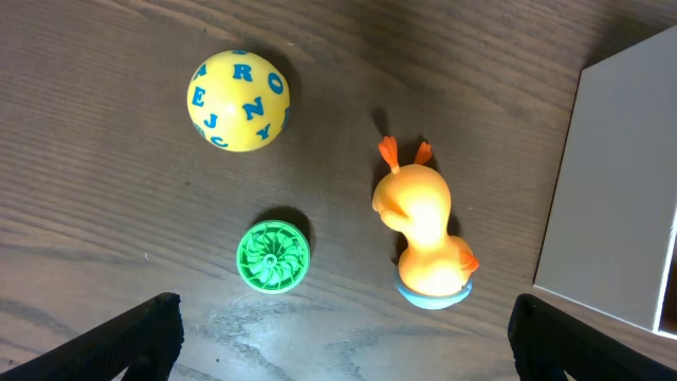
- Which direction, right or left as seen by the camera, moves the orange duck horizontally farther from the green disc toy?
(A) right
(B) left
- (A)
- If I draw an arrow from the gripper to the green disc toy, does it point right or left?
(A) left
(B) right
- (A)
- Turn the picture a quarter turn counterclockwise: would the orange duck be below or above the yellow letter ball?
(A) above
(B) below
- (A)
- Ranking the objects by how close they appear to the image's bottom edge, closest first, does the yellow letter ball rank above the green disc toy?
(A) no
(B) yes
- (A)
